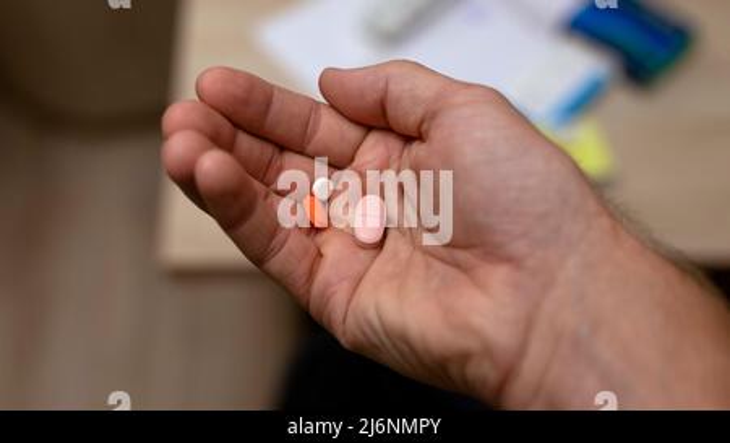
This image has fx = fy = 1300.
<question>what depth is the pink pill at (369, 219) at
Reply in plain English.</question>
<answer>The distance from the camera to the pink pill at (369, 219) is 46.5 cm.</answer>
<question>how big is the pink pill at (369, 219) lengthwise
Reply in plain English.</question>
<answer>The maximum extent of the pink pill at (369, 219) is roughly 1.8 cm.</answer>
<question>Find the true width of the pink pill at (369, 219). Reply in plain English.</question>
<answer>In reality, the pink pill at (369, 219) is 1.1 cm wide.</answer>
